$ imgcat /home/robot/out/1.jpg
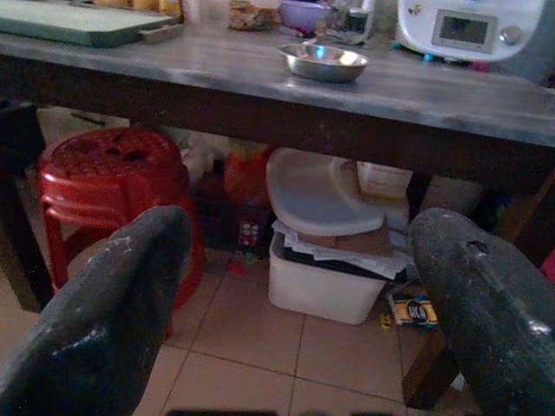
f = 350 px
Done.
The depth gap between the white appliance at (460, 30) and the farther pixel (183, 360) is 0.130 meters.
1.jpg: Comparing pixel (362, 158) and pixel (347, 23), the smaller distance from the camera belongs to pixel (362, 158).
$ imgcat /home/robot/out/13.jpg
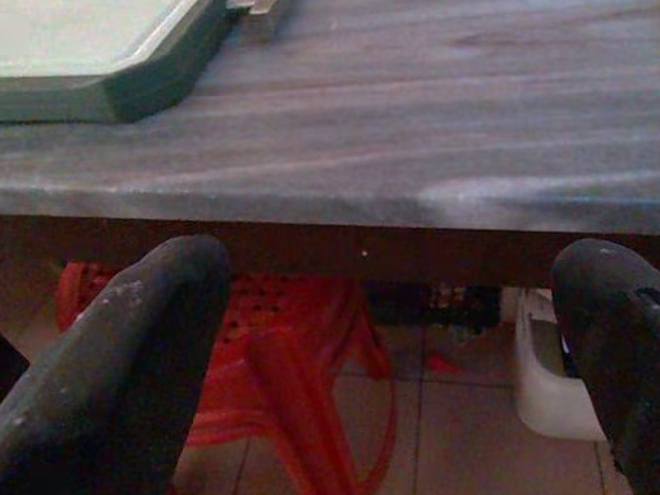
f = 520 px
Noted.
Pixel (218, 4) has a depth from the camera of 0.292 meters.
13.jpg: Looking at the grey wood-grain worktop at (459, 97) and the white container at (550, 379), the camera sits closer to the grey wood-grain worktop.
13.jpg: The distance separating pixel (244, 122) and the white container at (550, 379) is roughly 0.611 meters.
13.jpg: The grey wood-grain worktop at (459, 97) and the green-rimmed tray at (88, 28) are 0.197 meters apart.
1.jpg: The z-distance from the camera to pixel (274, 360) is 0.903 meters.
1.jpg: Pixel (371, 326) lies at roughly 1.013 meters from the camera.
